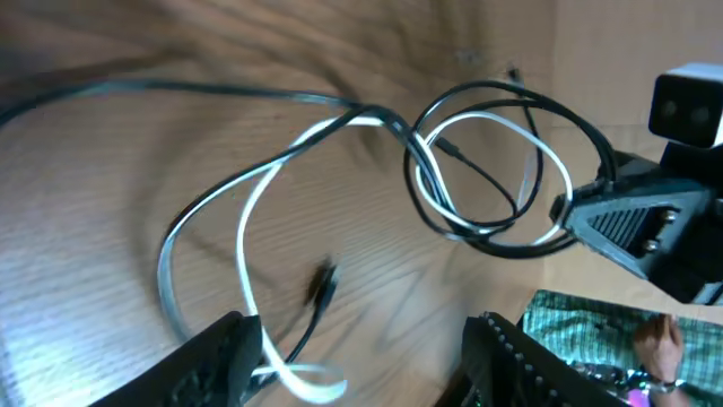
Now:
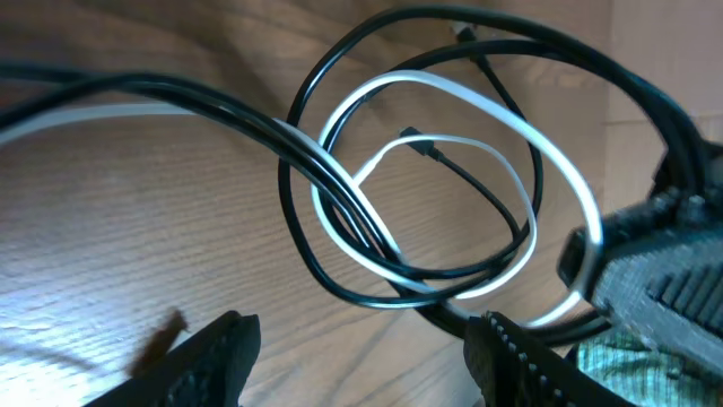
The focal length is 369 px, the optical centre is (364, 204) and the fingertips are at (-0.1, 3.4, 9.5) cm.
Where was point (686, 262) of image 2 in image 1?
[605, 210]
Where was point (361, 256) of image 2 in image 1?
[443, 209]
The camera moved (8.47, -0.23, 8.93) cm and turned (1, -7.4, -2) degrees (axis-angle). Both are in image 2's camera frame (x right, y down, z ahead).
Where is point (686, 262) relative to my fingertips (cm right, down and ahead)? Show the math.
Match in image 1: (605, 210)
Lens distortion: small
Without the rotation = (605, 210) rotated by (-1, 7.4, 2) degrees = (679, 228)
Parallax in y = 228 - 262 = -34 px
Pixels from centre = 228 - 204 = 24 px
Depth = (focal length · move down - pixels from centre · move ahead) / parallax = (369 · (-0.23) - 24 · 8.93) / (-34) = (-84.87 - 214.32) / (-34) = -299.19 / (-34) = 8.8 cm
Right of the camera = (x - centre x) · depth / focal length = (686 - 364) · 8.8 / 369 = 7.7 cm
Down from the camera = (y - centre y) · depth / focal length = (262 - 204) · 8.8 / 369 = 1.4 cm
From the fingertips = (right, down, depth) - fingertips = (7.7, 1.4, 8.8) - (-0.1, 3.4, 9.5) = (7.8, -2.0, -0.7) cm
Would the fingertips close on that exact spot? no
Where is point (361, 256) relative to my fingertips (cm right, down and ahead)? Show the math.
Match in image 1: (443, 209)
Lens distortion: small
Without the rotation = (443, 209) rotated by (-1, 7.4, 2) degrees = (494, 219)
Parallax in x = 494 - 361 = 133 px
Pixels from centre = 494 - 364 = 130 px
Depth = (focal length · move right - pixels from centre · move ahead) / parallax = (369 · 8.47 - 130 · 8.93) / 133 = (3125.43 - 1160.9) / 133 = 1964.53 / 133 = 14.8 cm
Right of the camera = (x - centre x) · depth / focal length = (361 - 364) · 14.8 / 369 = -0.1 cm
Down from the camera = (y - centre y) · depth / focal length = (256 - 204) · 14.8 / 369 = 2.1 cm
From the fingertips = (right, down, depth) - fingertips = (-0.1, 2.1, 14.8) - (-0.1, 3.4, 9.5) = (0.0, -1.3, 5.3) cm
Would the fingertips close on that exact spot? no
